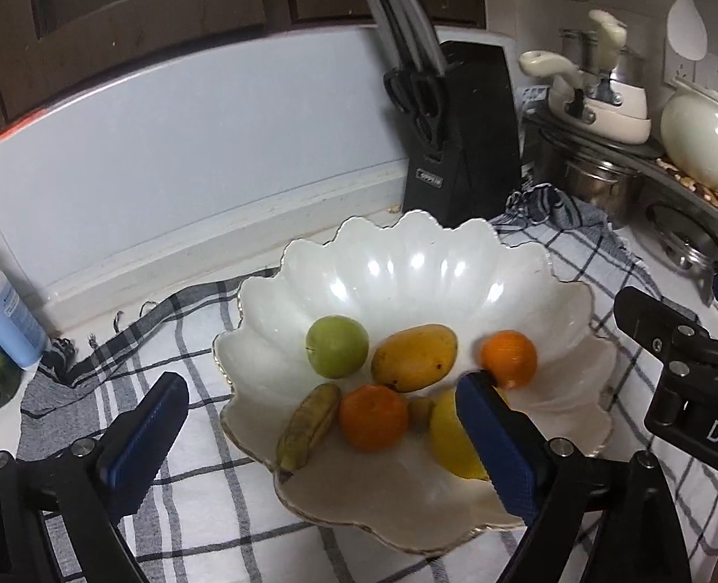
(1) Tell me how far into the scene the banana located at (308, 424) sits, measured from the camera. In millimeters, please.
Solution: 188
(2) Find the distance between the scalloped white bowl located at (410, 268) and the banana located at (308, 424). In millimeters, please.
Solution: 189
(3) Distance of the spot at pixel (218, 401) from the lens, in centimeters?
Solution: 26.3
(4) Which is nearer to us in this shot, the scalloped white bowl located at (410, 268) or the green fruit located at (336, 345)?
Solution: green fruit
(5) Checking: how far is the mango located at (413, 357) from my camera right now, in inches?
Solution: 9.5
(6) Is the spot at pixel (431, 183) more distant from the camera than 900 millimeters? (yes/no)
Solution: no
